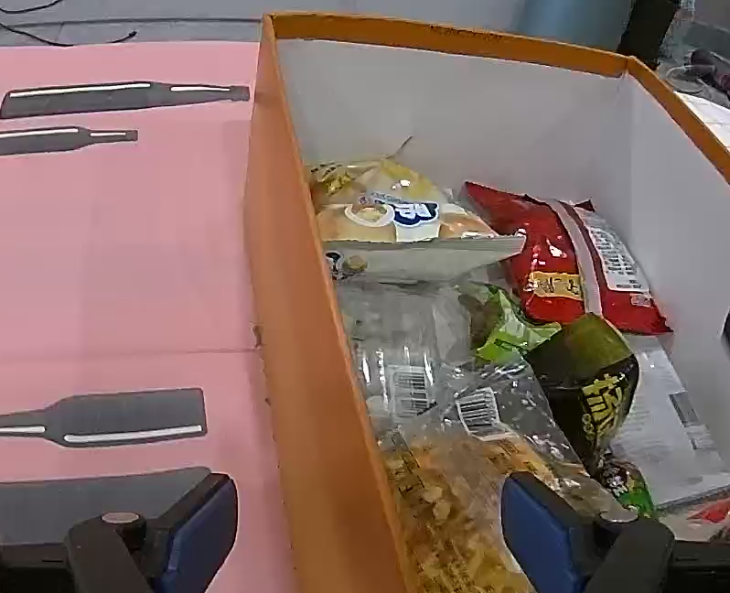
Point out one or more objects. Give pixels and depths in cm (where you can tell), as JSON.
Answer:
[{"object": "dark green packet", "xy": [594, 386], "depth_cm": 25.6}, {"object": "red packet", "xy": [578, 263], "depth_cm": 33.3}, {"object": "yellow bread bag", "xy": [396, 212], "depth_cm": 30.8}, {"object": "open orange box", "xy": [330, 410]}]

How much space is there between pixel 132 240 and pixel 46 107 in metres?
0.148

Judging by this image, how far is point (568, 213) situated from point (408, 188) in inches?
3.69

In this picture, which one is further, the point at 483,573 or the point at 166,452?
the point at 166,452

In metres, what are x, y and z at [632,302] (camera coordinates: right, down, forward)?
(0.136, 0.002, 0.331)

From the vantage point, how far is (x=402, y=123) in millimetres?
349

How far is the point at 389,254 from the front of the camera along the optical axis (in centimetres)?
29.7

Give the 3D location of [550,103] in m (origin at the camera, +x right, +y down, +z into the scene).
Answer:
(0.100, -0.105, 0.352)

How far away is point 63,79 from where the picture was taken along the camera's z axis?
0.428 metres

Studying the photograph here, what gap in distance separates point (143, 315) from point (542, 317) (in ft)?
0.602

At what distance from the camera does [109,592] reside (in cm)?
7.4

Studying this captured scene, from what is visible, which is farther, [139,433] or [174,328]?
[174,328]

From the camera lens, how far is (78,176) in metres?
0.359

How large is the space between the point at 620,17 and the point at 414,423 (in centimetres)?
143.4

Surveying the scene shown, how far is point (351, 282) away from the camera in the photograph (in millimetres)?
312

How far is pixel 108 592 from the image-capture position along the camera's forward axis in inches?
2.92

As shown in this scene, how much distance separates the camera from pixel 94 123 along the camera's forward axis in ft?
1.293

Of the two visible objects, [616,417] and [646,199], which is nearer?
[616,417]
